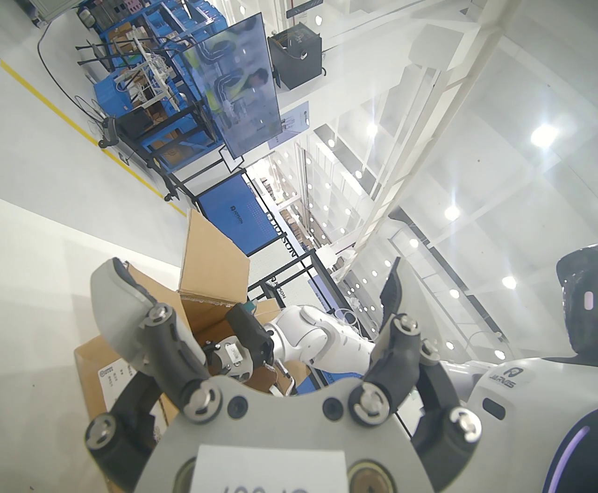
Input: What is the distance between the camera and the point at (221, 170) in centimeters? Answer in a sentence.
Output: The point at (221, 170) has a depth from the camera of 375cm.
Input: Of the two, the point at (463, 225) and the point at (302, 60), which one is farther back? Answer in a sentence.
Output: Of the pair the point at (463, 225) and the point at (302, 60), the one farther out is the point at (463, 225).
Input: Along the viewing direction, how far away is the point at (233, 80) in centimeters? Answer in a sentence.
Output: Seen from the camera, the point at (233, 80) lies at a depth of 226cm.
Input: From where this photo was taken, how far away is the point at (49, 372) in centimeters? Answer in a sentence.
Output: The distance between the camera and the point at (49, 372) comes out to 23cm.
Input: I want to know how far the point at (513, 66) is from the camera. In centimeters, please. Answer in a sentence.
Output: In camera coordinates, the point at (513, 66) has a depth of 294cm.
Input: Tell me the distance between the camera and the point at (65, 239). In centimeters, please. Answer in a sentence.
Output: Looking through the camera, the point at (65, 239) is about 35cm away.
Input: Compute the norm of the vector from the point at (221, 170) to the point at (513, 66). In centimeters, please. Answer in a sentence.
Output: The direct distance between the point at (221, 170) and the point at (513, 66) works out to 481cm.
